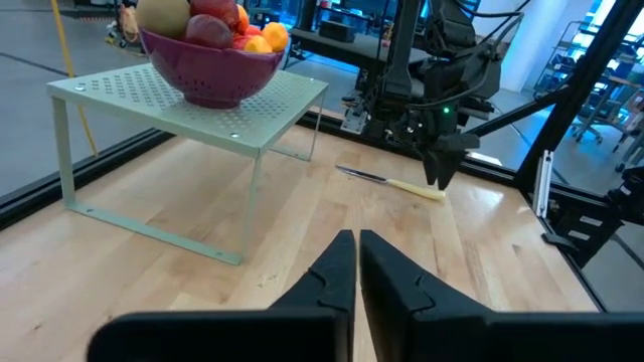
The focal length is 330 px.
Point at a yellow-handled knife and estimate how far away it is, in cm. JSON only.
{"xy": [430, 194], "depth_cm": 62.2}
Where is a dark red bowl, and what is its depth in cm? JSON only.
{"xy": [217, 76], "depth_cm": 31.1}
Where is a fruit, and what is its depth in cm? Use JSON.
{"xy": [162, 14], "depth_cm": 29.9}
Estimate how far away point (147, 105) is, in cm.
32.9
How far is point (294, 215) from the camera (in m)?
0.480
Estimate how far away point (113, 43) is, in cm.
394.3
